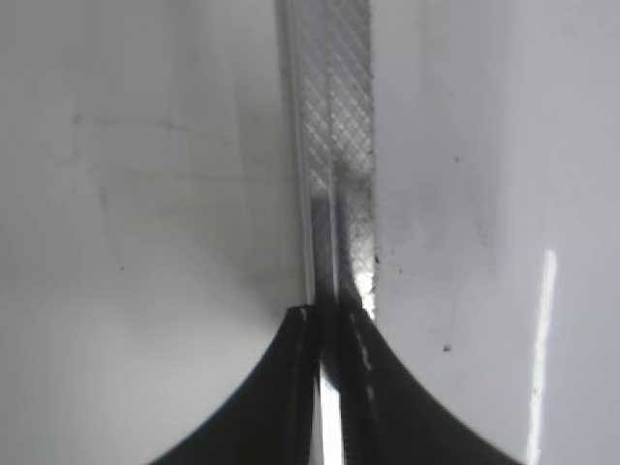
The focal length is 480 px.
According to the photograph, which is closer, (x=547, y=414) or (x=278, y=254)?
(x=278, y=254)

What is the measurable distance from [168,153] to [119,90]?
1.6cm

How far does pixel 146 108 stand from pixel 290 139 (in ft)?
0.105

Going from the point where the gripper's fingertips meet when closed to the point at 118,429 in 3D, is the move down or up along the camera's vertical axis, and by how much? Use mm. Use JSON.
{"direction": "down", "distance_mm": 25}

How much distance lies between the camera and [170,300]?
0.390 ft

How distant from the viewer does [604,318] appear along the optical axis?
0.139 m

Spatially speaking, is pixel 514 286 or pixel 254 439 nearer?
pixel 254 439

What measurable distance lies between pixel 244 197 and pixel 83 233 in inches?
1.49

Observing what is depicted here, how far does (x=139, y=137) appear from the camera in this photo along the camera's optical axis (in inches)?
4.20

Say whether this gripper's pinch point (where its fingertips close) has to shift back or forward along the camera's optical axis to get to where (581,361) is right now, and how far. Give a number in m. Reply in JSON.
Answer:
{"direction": "forward", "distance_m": 0.022}

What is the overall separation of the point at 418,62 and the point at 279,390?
7.5 cm

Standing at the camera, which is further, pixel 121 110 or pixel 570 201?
pixel 570 201

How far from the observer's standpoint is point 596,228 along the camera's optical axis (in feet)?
0.426

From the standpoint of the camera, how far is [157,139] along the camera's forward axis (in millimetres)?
108

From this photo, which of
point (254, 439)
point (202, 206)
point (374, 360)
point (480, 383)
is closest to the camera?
point (254, 439)

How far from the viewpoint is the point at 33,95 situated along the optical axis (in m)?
0.101

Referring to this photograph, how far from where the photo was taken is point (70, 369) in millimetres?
120

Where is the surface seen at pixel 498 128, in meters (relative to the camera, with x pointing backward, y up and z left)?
(-0.117, 0.022, -0.046)

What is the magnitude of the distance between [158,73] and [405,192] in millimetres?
62

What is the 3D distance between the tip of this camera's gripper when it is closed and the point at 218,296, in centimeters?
2.8

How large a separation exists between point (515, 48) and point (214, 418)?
0.334ft

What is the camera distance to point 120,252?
0.373 ft

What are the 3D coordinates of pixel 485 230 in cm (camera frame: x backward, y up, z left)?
(-12.4, -0.3, -4.6)

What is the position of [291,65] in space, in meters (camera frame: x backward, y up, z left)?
(-0.102, 0.032, 0.004)

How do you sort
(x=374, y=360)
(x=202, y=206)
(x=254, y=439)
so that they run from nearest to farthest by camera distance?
(x=254, y=439) → (x=374, y=360) → (x=202, y=206)

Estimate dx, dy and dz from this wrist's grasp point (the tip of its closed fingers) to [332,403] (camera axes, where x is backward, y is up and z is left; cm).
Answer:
(-0.1, -1.6, -0.4)

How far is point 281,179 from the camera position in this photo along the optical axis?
11.1 centimetres
